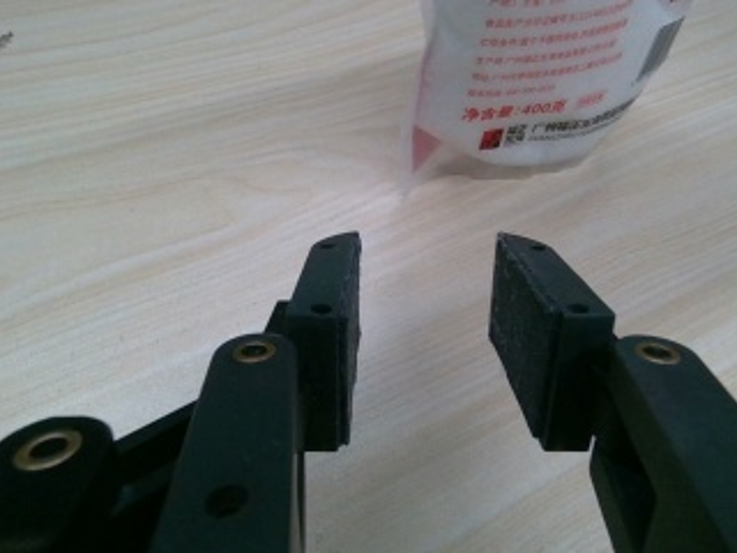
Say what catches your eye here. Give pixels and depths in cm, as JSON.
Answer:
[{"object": "pouch", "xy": [540, 79], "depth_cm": 15.9}]

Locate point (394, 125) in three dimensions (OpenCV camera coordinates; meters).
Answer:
(0.012, -0.066, 0.218)

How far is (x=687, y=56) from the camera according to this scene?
26.0cm

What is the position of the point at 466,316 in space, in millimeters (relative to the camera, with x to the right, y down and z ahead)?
(33, 13, 165)

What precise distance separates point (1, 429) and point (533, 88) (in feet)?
0.613

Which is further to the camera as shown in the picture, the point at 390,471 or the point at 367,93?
the point at 367,93

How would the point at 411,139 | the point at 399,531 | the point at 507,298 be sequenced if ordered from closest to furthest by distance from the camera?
the point at 507,298 < the point at 399,531 < the point at 411,139

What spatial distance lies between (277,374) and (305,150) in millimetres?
151

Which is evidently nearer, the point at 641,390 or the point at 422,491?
the point at 641,390

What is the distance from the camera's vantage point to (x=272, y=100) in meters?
0.224

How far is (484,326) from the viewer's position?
0.163 meters

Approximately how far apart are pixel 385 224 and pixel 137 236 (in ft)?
0.289

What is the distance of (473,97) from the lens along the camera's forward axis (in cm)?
15.9

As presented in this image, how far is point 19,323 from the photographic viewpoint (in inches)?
6.25

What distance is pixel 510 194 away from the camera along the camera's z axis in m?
0.197

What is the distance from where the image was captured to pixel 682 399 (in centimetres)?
6.3

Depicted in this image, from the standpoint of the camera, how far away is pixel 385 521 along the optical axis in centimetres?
12.9

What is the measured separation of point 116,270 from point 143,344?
0.102 ft
